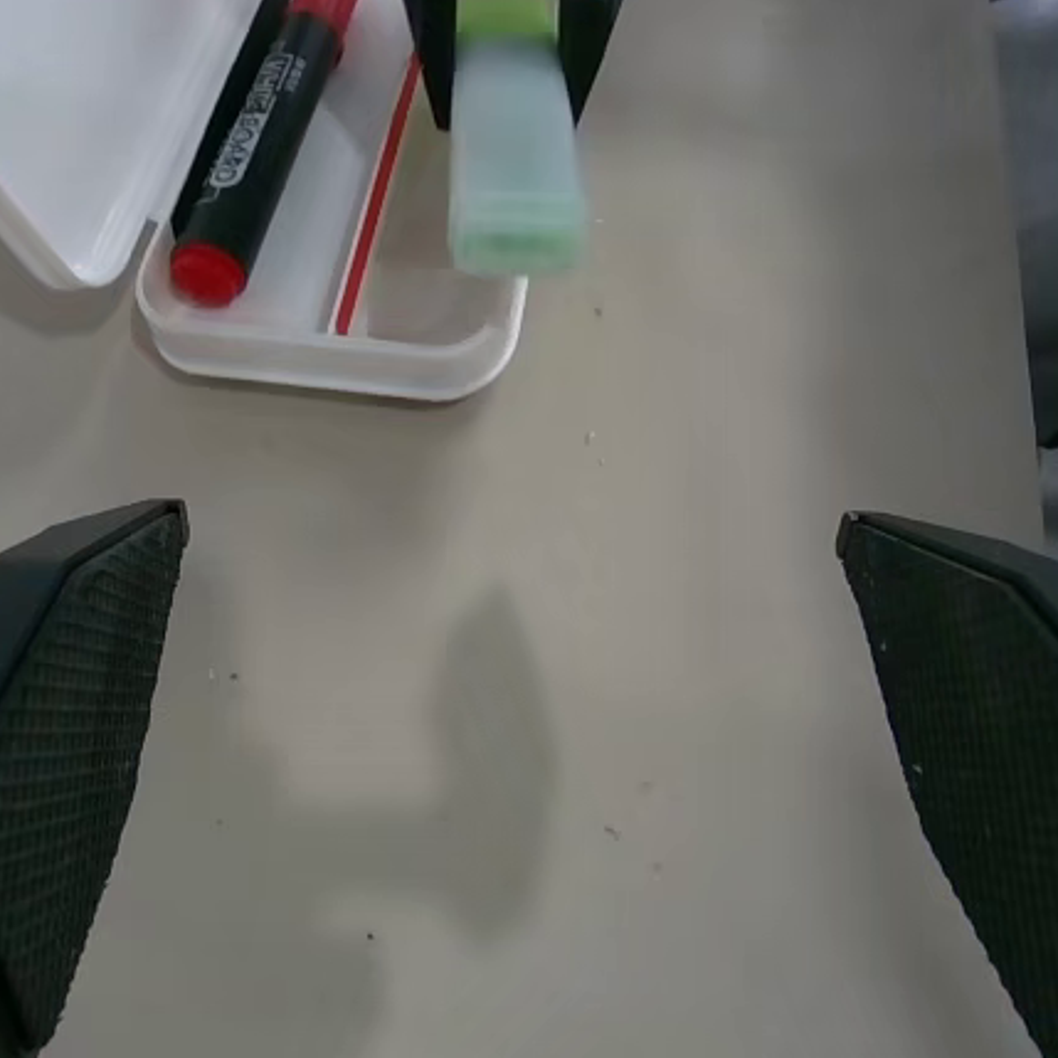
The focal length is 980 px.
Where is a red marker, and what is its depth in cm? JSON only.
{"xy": [230, 220], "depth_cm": 22.3}
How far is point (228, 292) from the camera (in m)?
0.224
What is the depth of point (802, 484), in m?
0.202
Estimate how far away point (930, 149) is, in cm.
24.6
